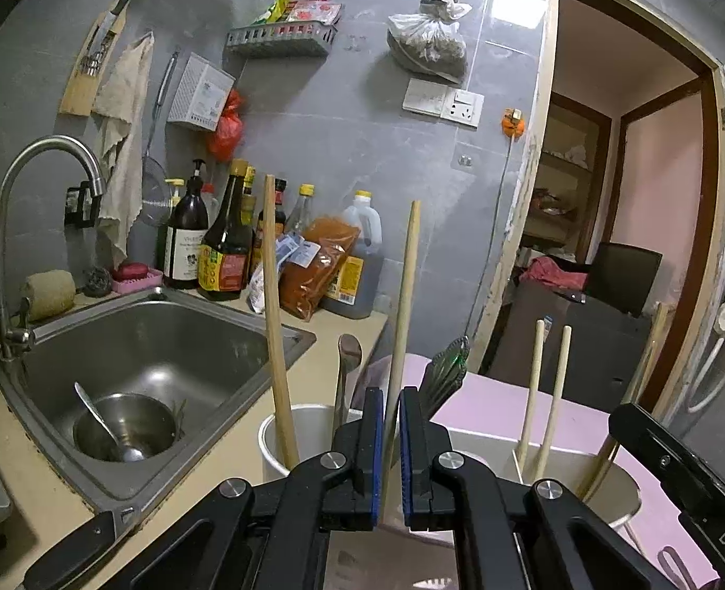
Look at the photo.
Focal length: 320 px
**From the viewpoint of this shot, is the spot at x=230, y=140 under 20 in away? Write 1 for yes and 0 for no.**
0

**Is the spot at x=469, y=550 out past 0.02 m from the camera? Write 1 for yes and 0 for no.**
1

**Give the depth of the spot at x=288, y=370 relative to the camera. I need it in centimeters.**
40.5 cm.

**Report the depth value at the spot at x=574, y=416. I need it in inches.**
16.0 in.

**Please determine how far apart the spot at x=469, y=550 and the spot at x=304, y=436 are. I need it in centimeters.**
11.0 cm.

